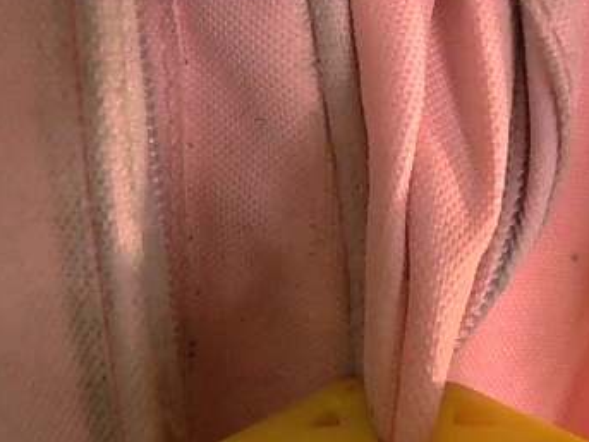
Query: How far are the surface at 155,186 and the backpack at 206,102 from each other?
Result: They're about 14 mm apart.
Query: How far are the surface at 461,265 and the surface at 402,289 from each other?
Result: They're about 8 mm apart.
Query: How far are the surface at 550,124 and the surface at 241,382 from each other?
Result: They're about 62 mm apart.
Query: How far are the surface at 467,57 and the surface at 342,282 from each other?
Result: They're about 37 mm apart.
